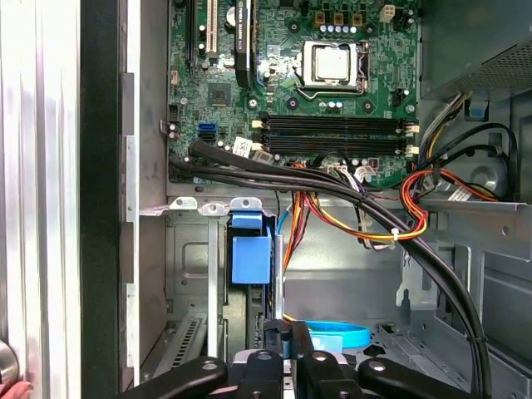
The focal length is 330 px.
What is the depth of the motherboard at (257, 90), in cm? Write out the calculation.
Real size: about 24.5 cm
Opposite edges: (168, 89), (415, 93)
Size in the image = sqrt((415 - 168)^2 + (93 - 89)^2) = 247 px
Depth = focal length * real size / size in the image = 330 * 24.5 / 247 = 32.7 cm
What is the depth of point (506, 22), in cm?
22.4
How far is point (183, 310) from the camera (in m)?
0.332
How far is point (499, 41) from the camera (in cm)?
23.1
